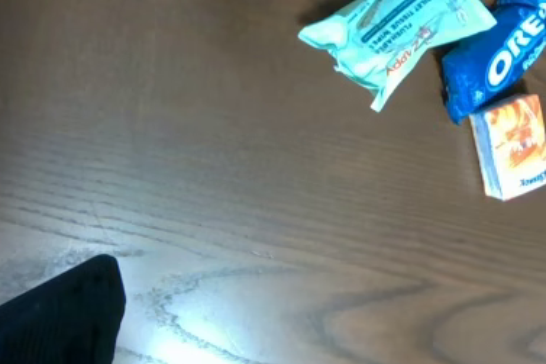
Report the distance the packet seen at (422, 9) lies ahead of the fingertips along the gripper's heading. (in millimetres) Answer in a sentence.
The axial distance from the jaws to the packet seen at (422, 9) is 248 mm.
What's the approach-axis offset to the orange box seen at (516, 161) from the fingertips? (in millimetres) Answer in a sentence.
Only counting the approach direction, the orange box seen at (516, 161) is forward of the fingertip plane by 241 mm.
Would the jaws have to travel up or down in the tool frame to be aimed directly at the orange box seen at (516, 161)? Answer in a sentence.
In the gripper frame, pointing straight at the orange box seen at (516, 161) requires the gripper to move down.
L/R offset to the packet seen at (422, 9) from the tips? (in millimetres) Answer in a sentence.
The left/right displacement of the packet seen at (422, 9) relative to the tool tip is 53 mm to the right.
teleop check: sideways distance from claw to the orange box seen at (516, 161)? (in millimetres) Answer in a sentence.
The left/right gap between the gripper fingers and the orange box seen at (516, 161) measures 133 mm to the right.
